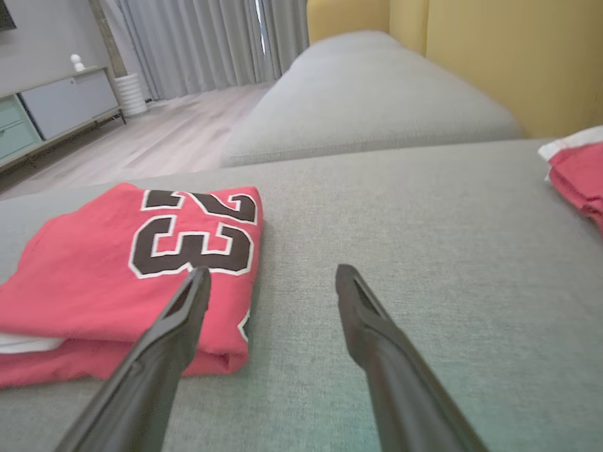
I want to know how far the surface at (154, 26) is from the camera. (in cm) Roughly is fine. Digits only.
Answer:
328
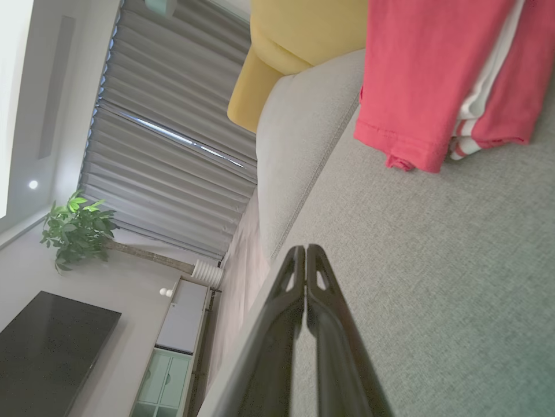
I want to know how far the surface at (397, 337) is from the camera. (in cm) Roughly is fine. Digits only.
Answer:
16
